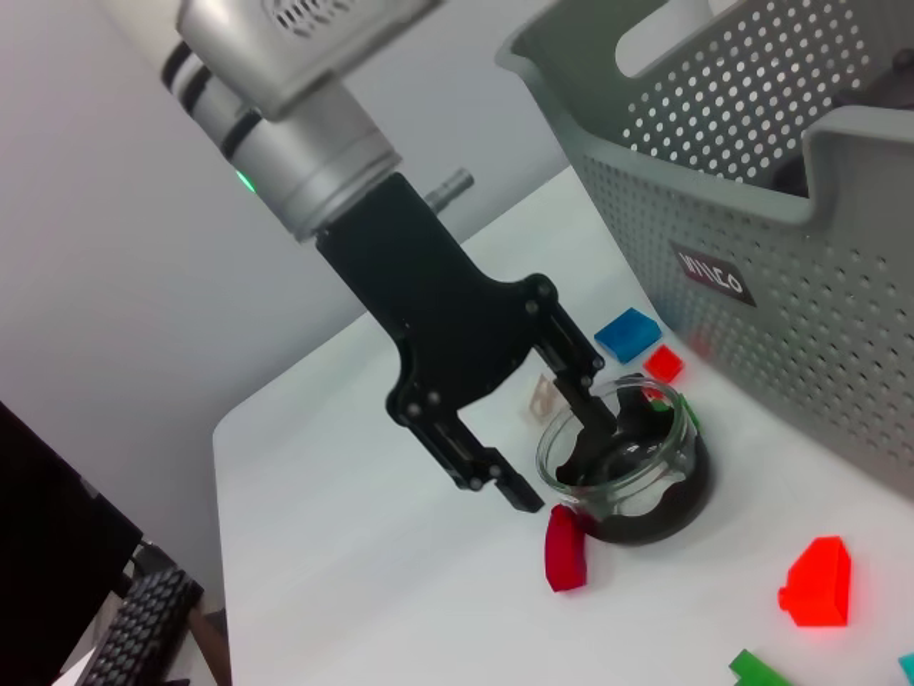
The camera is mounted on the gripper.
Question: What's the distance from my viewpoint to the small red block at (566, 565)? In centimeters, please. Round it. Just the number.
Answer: 41

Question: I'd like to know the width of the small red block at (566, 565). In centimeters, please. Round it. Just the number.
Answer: 2

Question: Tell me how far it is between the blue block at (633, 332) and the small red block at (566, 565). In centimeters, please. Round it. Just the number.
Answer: 18

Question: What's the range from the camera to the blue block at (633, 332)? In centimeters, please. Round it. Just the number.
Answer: 53

